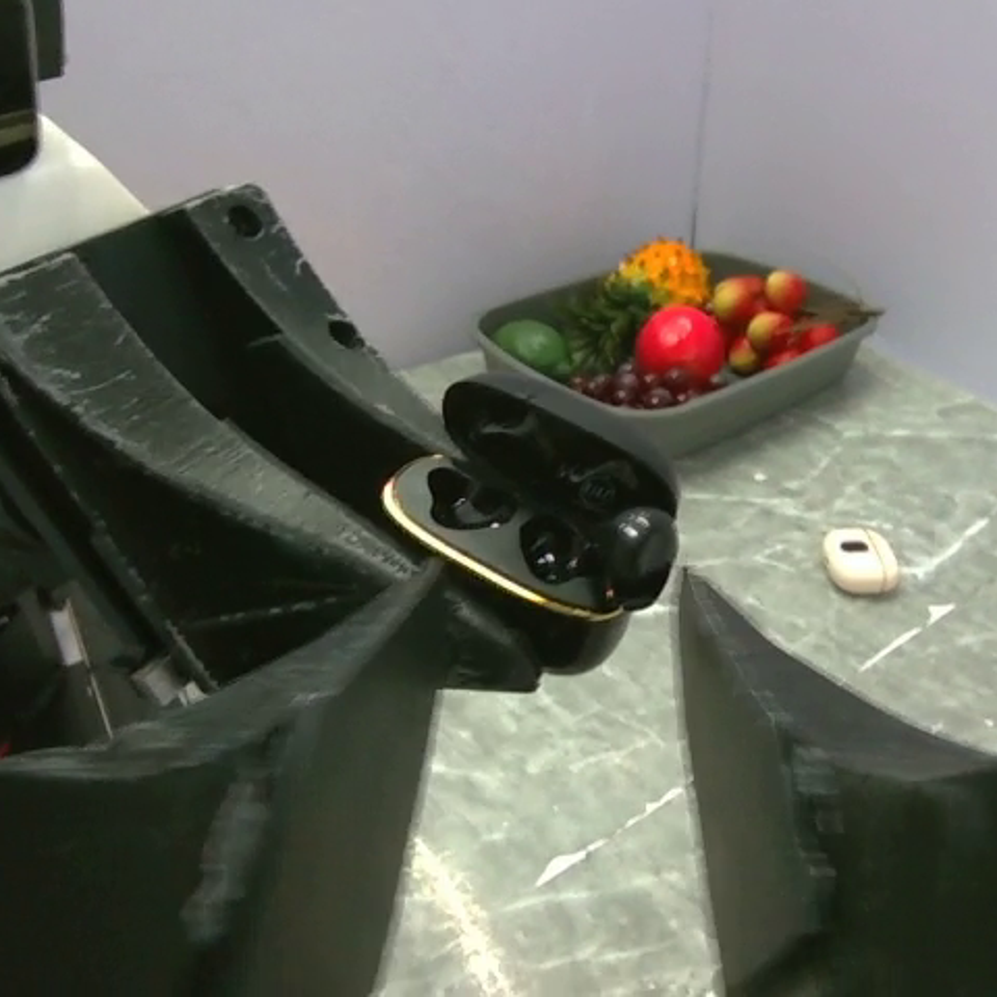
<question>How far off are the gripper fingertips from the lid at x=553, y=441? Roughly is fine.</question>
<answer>Approx. 30 millimetres.</answer>
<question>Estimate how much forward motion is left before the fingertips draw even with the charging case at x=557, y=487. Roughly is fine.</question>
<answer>Approx. 25 millimetres.</answer>
